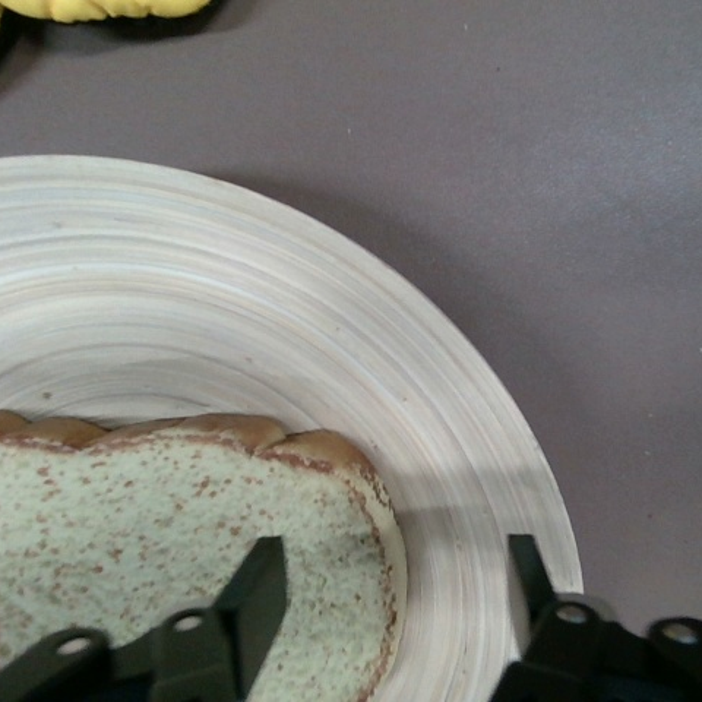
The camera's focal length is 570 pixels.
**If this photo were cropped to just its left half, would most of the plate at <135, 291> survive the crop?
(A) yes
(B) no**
A

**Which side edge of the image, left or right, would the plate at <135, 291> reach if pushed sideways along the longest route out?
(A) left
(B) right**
B

